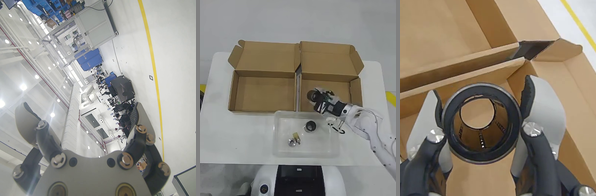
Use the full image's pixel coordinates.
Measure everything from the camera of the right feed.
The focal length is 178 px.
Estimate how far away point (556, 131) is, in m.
0.09
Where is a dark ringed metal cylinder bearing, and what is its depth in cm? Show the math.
Location: (479, 155)
Edge pixels: (468, 85), (496, 161)
Size in pixels = sqrt((496 - 468)**2 + (161 - 85)**2) = 81 px
True size ~ 5.1 cm
Depth = focal length * true size / size in pixels = 178 * 5.1 / 81 = 11.2 cm
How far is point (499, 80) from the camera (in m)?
0.31
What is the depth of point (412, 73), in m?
0.21
